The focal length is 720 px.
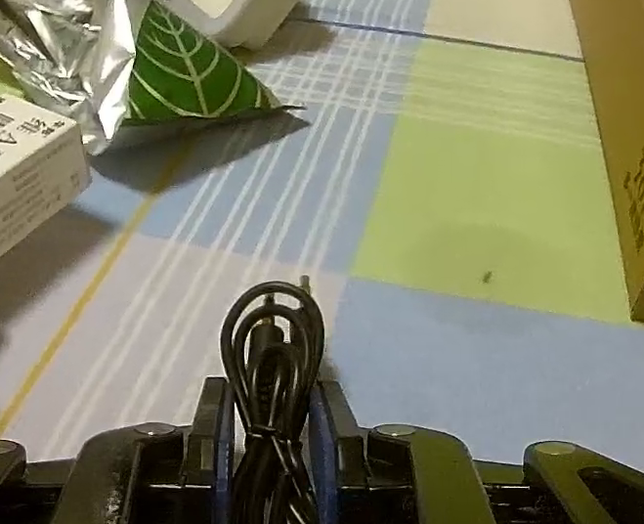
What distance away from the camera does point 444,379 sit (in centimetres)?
20.1

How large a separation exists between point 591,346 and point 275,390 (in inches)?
4.50

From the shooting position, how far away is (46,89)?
27.6 cm

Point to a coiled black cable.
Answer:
[278,427]

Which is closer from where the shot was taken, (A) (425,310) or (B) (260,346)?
(B) (260,346)

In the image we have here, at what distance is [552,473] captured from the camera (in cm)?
8.5

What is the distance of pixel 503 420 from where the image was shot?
7.53 inches

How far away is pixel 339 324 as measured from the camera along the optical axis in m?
0.21

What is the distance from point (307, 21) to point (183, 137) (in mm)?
112

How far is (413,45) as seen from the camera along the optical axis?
1.112 ft

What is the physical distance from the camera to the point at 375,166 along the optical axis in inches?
10.62

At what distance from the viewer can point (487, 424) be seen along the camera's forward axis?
190mm

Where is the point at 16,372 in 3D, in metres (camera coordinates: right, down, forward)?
(-0.086, 0.032, 0.194)

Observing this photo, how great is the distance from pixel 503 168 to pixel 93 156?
15.7cm

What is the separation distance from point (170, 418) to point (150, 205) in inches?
3.47

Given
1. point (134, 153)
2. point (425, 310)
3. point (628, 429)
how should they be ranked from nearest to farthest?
point (628, 429) < point (425, 310) < point (134, 153)

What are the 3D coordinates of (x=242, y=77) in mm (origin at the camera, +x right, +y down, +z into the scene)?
(-31, -73, 282)

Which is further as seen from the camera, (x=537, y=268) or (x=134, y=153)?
(x=134, y=153)
